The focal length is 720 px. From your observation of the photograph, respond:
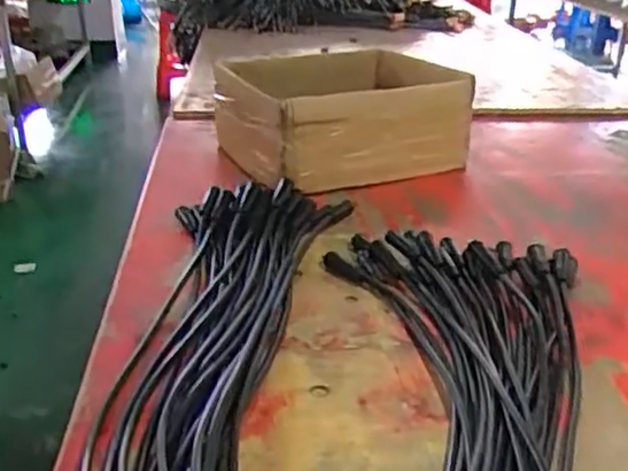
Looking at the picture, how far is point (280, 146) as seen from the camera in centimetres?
122.8

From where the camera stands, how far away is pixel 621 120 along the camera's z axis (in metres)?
1.787

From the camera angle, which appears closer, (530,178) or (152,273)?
(152,273)

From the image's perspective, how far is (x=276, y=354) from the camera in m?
0.811

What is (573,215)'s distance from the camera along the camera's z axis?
4.221ft

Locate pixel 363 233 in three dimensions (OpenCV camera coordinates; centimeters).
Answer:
(7.4, -0.3, 107.5)

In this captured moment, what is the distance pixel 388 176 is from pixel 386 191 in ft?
0.101

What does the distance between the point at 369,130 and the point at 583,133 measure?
25.72 inches

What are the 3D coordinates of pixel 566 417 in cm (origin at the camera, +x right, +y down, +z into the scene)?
(25.3, 18.2, 70.7)

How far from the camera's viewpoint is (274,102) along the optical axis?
1205 mm

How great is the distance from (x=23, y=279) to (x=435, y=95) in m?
1.936

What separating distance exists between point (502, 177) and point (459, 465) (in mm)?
873

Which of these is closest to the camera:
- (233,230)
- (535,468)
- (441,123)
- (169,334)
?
(535,468)

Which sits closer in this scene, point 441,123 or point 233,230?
point 233,230

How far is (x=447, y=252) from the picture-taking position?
3.356ft

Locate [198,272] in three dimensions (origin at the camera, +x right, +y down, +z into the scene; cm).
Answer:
(-15.8, 5.1, 99.7)

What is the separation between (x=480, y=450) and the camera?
2.127 feet

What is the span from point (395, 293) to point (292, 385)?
9.15 inches

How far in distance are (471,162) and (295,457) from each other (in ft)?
2.983

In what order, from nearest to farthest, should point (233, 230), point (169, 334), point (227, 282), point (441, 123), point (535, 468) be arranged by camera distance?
1. point (535, 468)
2. point (169, 334)
3. point (227, 282)
4. point (233, 230)
5. point (441, 123)

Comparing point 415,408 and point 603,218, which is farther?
point 603,218

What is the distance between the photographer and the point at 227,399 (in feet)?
2.315

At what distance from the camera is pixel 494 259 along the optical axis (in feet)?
3.273
